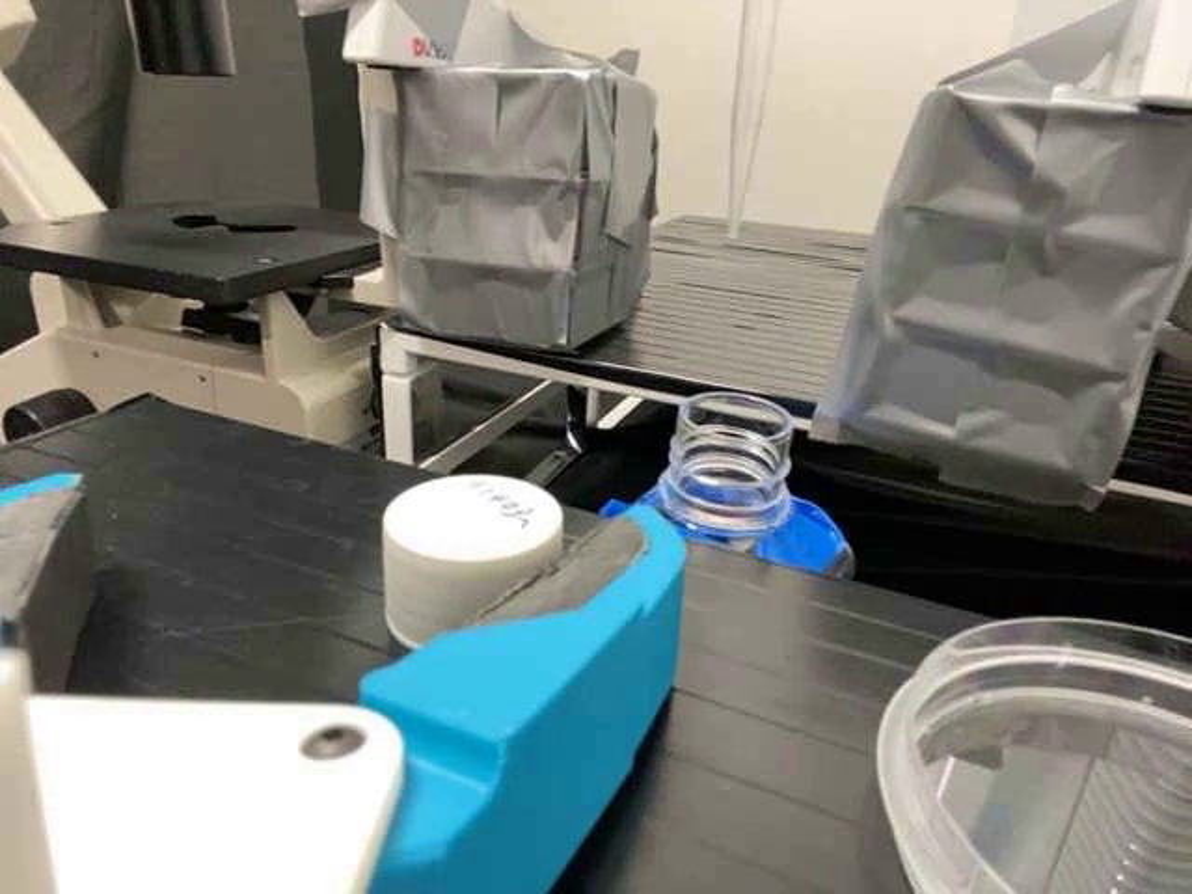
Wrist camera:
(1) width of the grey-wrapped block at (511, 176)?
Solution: 0.136 meters
